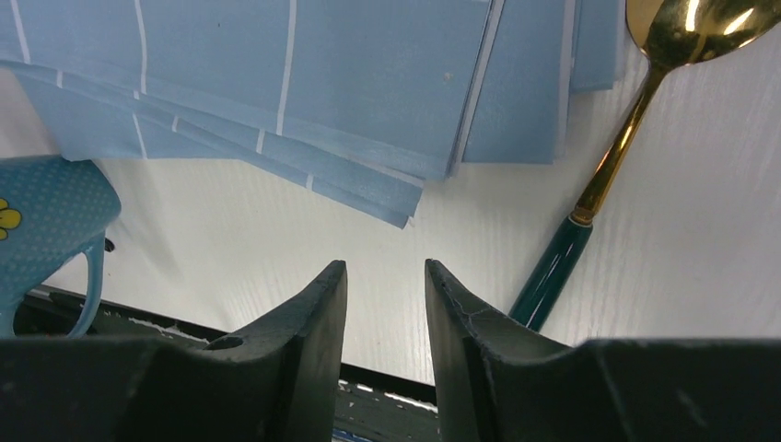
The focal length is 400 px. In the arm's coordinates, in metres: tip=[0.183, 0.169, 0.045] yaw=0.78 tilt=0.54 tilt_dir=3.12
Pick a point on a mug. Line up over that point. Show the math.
Mug: at (61, 206)
Going straight down, the gripper lands at: (418, 221)
Offset right in the picture ≈ -0.206 m
Offset up in the picture ≈ -0.017 m, ignoring height (the point only appears above the landing spot because of the viewpoint)
Picture right, in the arm's axes = (cos(yaw), sin(yaw)) = (cos(0.78), sin(0.78)) = (0.711, 0.703)
Picture up, in the arm's axes = (-sin(yaw), cos(yaw)) = (-0.703, 0.711)
Move = offset right × picture right + offset up × picture up = -0.206 × (0.711, 0.703) + (-0.017) × (-0.703, 0.711) = (-0.135, -0.157) m
Goal = tip + move = (0.183, 0.169) + (-0.135, -0.157) = (0.048, 0.012) m
Distance to move = √((-0.135)² + (-0.157)²) = 0.207 m
Lined up to begin with (within 0.02 m)? 0.207 ≥ 0.02, so no
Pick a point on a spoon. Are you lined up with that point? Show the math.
Spoon: at (687, 31)
Going straight down, the gripper lands at: (418, 221)
Offset right in the picture ≈ 0.078 m
Offset up in the picture ≈ 0.080 m
Picture right, in the arm's axes = (cos(yaw), sin(yaw)) = (cos(0.78), sin(0.78)) = (0.711, 0.703)
Picture up, in the arm's axes = (-sin(yaw), cos(yaw)) = (-0.703, 0.711)
Move = offset right × picture right + offset up × picture up = 0.078 × (0.711, 0.703) + 0.080 × (-0.703, 0.711) = (-0.001, 0.112) m
Goal = tip + move = (0.183, 0.169) + (-0.001, 0.112) = (0.182, 0.281) m
Distance to move = √((-0.001)² + 0.112²) = 0.112 m
Lined up (within 0.02 m)? 0.112 ≥ 0.02, so no
